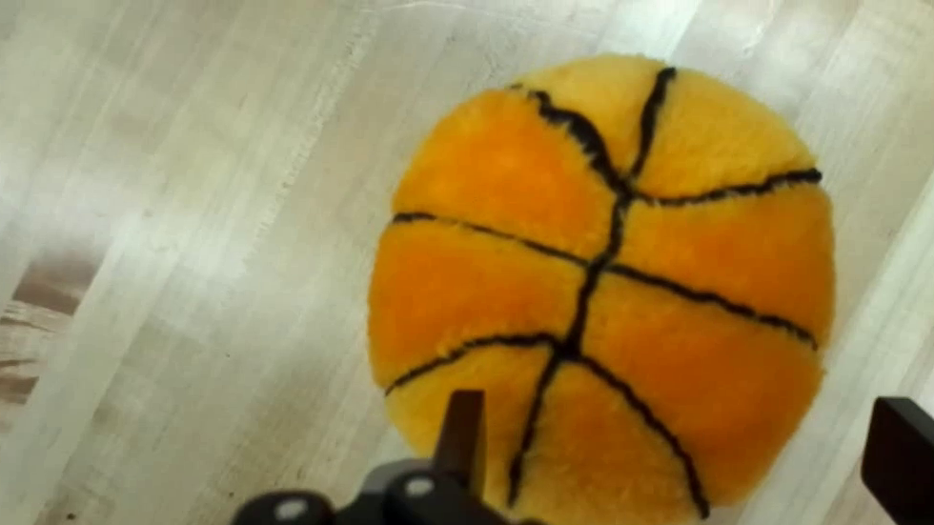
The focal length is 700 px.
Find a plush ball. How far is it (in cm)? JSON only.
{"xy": [602, 274], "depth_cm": 16.4}
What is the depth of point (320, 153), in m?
0.271
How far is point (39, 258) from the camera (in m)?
0.278
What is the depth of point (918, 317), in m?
0.253
